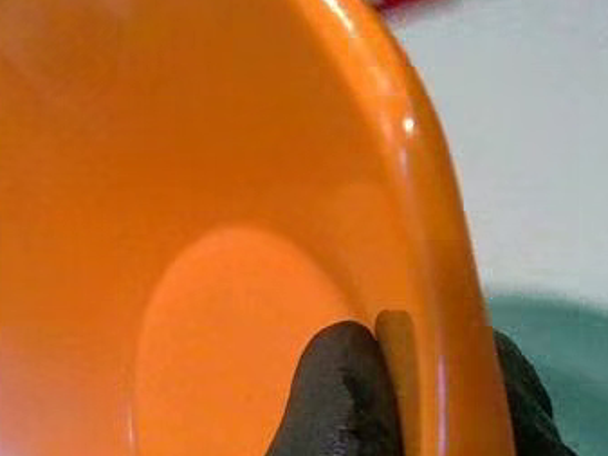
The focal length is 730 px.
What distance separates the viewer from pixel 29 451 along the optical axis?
180 millimetres

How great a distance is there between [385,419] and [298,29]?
0.041 metres

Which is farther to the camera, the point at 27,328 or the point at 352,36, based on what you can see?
the point at 27,328

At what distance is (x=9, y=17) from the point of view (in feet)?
0.425

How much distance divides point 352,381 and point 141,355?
0.358ft

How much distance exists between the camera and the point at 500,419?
0.060 m

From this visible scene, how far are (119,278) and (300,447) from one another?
110mm

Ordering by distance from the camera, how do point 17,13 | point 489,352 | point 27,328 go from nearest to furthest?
point 489,352 → point 17,13 → point 27,328

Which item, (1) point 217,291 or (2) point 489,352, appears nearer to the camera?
(2) point 489,352

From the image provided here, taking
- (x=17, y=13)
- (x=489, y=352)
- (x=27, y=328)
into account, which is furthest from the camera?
(x=27, y=328)

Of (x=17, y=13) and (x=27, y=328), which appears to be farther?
(x=27, y=328)

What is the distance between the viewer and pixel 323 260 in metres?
0.113

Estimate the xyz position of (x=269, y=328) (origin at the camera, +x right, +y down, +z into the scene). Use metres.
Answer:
(-0.006, 0.018, 0.131)

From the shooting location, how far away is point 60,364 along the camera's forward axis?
0.178m

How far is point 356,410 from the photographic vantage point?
6.8 centimetres

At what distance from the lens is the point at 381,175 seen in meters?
0.069

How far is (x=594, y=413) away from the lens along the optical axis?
21.0 centimetres

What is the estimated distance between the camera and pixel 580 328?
0.767ft

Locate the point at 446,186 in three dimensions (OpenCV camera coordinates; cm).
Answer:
(1.2, -0.3, 6.3)

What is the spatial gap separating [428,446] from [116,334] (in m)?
0.126

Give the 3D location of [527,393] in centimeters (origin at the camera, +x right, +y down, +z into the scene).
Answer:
(2.2, 1.7, 7.1)
